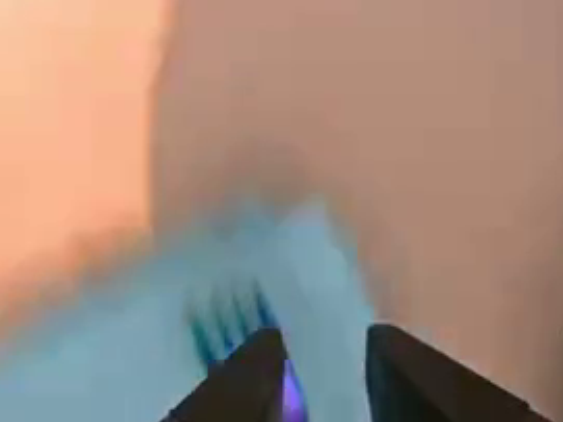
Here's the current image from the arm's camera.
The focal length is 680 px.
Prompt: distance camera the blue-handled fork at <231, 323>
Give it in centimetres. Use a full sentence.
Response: The z-distance from the camera to the blue-handled fork at <231, 323> is 19.0 cm.

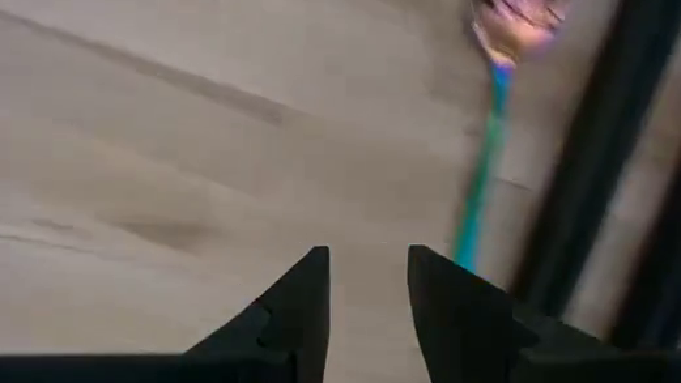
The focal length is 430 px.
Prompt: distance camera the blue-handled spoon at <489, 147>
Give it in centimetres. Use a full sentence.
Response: The z-distance from the camera to the blue-handled spoon at <489, 147> is 19.4 cm.

